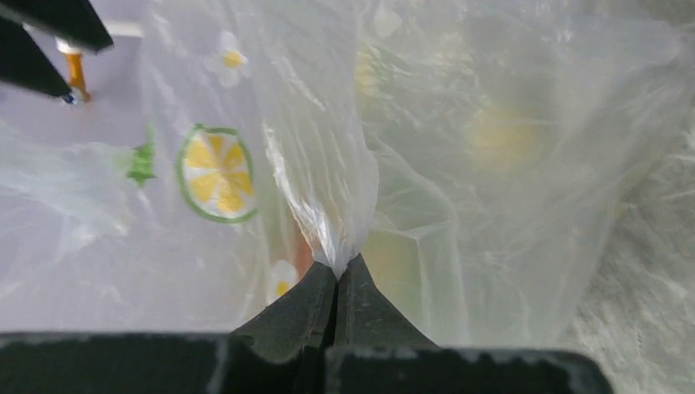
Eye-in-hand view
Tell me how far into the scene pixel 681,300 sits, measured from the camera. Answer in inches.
Around 9.4 inches.
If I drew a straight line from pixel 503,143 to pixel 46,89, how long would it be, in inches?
~12.1 inches
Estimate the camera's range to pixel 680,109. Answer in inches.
I'd estimate 9.2 inches.
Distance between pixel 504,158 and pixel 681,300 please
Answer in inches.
Roughly 5.1 inches.
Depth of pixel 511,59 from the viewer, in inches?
I'd say 11.9 inches.
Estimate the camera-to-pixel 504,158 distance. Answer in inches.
Around 12.0 inches.
